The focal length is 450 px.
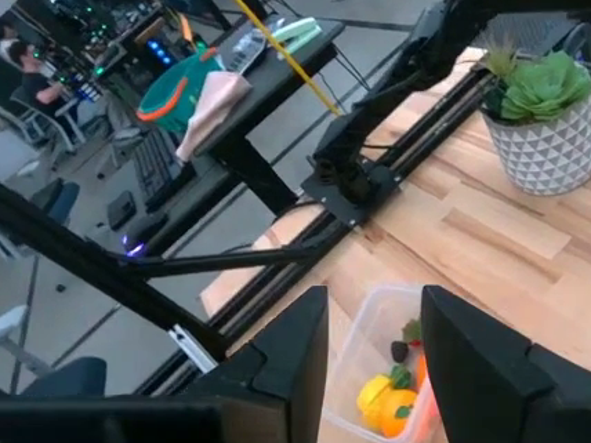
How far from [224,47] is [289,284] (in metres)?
0.818

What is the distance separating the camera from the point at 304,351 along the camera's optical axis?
69mm

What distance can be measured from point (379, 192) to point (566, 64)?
348 mm

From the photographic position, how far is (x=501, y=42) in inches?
21.29

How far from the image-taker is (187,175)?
3.802ft

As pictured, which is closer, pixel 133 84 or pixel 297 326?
pixel 297 326

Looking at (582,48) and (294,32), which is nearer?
(582,48)

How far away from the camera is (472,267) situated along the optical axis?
583 mm

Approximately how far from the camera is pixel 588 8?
375 millimetres

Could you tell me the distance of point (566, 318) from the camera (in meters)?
0.467

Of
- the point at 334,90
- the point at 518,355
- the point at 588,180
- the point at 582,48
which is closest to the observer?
the point at 518,355

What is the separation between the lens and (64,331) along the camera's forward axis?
3229mm

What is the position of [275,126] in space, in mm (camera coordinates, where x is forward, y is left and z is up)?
(3461, 144, 732)

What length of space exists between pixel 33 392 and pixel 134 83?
2.605 metres

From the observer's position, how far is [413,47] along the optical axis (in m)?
0.484

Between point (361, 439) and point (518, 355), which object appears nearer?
point (518, 355)

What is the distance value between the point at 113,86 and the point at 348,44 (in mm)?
1907

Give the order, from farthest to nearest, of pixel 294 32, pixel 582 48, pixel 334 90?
pixel 334 90 > pixel 294 32 > pixel 582 48

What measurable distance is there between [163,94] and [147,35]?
2781 mm

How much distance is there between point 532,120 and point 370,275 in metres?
0.319

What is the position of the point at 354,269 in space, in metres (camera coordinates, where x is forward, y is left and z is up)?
(0.716, -0.097, -0.079)

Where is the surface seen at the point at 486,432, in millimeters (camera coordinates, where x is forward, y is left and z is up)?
(70, -32, -35)

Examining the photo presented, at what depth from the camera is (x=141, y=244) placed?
3.542 ft
